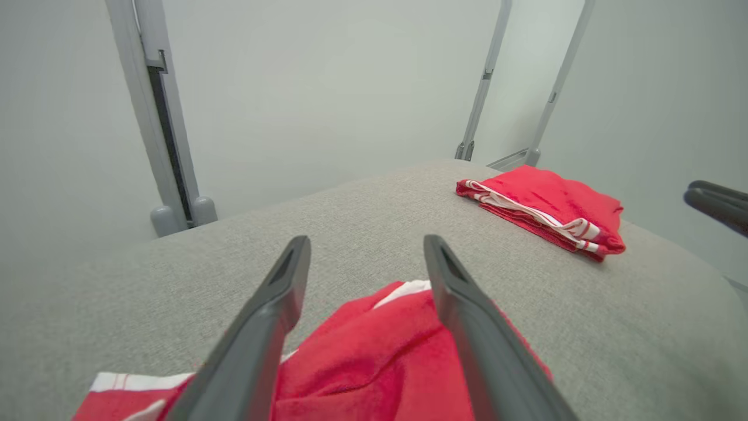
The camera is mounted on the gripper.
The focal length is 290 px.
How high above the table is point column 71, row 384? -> Its height is 0.000 m.
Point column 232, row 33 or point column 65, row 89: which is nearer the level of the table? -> Point column 65, row 89 is lower.
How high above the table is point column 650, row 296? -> It's 0.000 m up.
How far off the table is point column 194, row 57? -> Its height is 0.101 m.
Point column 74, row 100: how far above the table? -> Its height is 0.047 m.
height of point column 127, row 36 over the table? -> Its height is 0.129 m.
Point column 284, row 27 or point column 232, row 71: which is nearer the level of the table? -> Point column 232, row 71 is lower.
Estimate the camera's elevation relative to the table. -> It's 0.188 m up.
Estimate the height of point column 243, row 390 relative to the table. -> It's 0.126 m up.
